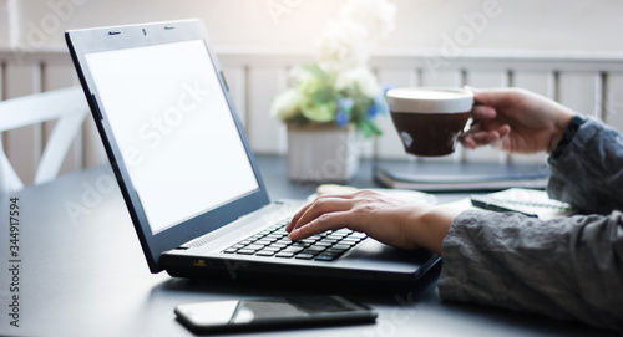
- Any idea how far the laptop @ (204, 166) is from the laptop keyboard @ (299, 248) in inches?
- about 6.9 inches
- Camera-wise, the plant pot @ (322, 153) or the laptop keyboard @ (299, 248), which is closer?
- the laptop keyboard
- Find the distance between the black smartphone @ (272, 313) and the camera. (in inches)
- about 35.2 inches
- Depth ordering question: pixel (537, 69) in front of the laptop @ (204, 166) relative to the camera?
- nope
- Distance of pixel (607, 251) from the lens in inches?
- about 35.5 inches
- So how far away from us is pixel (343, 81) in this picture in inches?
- about 58.9 inches
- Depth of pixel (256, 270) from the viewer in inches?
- about 38.3 inches
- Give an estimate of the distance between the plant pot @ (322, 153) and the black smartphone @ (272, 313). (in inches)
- about 24.9 inches
